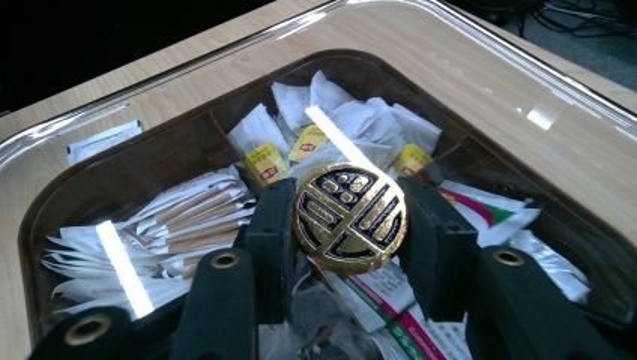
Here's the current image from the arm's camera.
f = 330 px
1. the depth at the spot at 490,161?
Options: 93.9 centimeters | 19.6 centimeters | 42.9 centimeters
19.6 centimeters
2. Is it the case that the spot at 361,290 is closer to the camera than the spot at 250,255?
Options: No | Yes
No
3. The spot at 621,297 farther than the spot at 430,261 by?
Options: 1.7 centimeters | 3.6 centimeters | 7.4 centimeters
7.4 centimeters
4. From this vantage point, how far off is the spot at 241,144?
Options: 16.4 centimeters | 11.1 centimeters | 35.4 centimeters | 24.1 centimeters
24.1 centimeters
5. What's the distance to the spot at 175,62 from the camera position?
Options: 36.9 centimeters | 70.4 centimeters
36.9 centimeters
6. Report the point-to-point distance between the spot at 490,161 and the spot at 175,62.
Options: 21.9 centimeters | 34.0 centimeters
34.0 centimeters
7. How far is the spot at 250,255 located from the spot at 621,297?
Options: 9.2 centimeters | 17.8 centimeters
17.8 centimeters
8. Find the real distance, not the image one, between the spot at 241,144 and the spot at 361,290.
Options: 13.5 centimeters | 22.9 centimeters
13.5 centimeters
